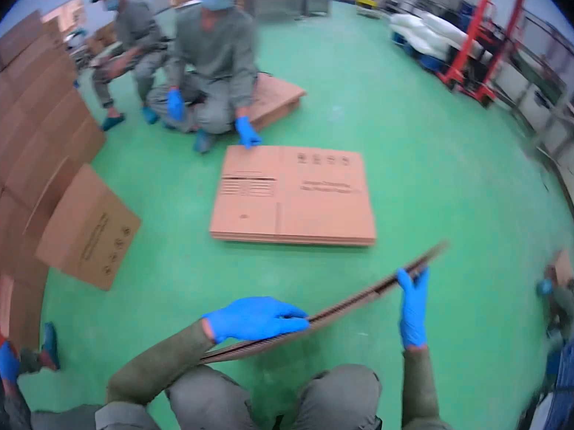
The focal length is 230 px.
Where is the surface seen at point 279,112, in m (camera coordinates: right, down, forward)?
(-0.037, -0.558, 1.146)

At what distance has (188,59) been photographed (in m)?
0.847

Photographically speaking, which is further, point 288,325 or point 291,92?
point 291,92

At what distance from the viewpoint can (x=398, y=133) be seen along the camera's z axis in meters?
1.327

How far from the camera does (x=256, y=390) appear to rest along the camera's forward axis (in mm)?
588

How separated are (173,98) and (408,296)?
1256 mm

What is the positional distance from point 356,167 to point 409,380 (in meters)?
0.833

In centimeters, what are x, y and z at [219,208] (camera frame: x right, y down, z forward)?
(-24.7, -2.5, 81.2)

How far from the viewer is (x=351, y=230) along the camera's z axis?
806 millimetres

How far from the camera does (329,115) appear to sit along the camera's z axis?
47.27 inches

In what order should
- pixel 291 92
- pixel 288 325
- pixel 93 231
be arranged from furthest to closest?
1. pixel 291 92
2. pixel 93 231
3. pixel 288 325

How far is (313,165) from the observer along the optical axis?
0.924 metres

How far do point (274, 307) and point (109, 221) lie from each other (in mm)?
739

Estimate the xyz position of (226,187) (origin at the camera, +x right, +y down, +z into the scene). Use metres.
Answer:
(-0.228, -0.105, 0.845)

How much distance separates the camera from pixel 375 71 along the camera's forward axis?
1.237m

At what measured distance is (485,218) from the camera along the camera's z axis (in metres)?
1.300

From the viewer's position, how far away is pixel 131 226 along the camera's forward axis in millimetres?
792

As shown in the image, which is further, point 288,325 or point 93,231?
point 93,231

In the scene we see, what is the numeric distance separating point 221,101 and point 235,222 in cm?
57.0

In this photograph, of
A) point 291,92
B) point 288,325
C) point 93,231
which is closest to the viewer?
point 288,325

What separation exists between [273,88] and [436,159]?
1256mm

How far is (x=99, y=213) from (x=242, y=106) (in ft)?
2.352
